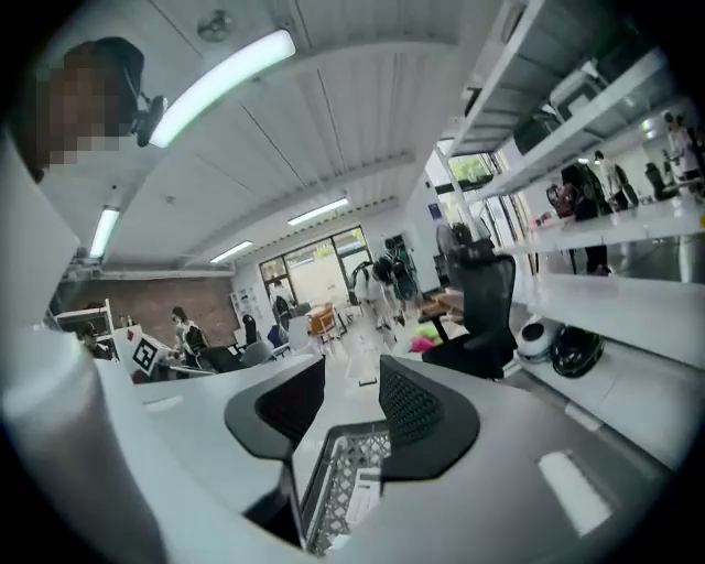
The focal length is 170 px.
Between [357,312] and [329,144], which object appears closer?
[329,144]

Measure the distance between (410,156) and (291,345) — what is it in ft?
11.609

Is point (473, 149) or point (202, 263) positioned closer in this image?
point (473, 149)

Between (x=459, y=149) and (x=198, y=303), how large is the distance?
594.2 cm

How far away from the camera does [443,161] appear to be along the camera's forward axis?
1.145 metres

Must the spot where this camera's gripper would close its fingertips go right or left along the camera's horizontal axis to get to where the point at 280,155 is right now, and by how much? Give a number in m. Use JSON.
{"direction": "left", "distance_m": 0.917}

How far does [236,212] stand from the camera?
2494 mm

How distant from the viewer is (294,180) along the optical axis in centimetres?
233.7

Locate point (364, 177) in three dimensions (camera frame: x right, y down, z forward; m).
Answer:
(0.198, -1.689, 2.585)

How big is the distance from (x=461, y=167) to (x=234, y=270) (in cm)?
822.8

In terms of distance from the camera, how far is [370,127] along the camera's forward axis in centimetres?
171.3

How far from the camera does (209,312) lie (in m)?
3.830

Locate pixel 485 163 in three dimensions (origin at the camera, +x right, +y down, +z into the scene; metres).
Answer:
(4.776, -4.076, 4.309)

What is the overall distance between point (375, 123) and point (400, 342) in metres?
2.747

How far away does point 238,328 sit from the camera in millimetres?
4648

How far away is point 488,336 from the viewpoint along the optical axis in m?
0.652

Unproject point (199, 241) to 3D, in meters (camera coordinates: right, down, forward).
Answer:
(-3.291, -0.754, 2.793)

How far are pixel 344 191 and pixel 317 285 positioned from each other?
2623mm

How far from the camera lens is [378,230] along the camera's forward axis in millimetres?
4426

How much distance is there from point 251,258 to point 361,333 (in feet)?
13.411

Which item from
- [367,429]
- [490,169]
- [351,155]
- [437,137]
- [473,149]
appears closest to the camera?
[367,429]

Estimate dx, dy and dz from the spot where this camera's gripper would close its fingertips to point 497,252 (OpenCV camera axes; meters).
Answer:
(0.925, -0.205, 0.743)

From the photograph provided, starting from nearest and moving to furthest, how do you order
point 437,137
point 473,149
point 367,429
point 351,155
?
point 367,429
point 473,149
point 437,137
point 351,155

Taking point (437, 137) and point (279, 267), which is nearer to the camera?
point (437, 137)

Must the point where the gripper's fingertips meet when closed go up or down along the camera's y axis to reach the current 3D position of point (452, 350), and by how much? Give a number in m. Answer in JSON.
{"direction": "down", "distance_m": 0.492}

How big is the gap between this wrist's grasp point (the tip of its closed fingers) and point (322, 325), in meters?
2.915

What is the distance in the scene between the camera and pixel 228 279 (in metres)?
4.841
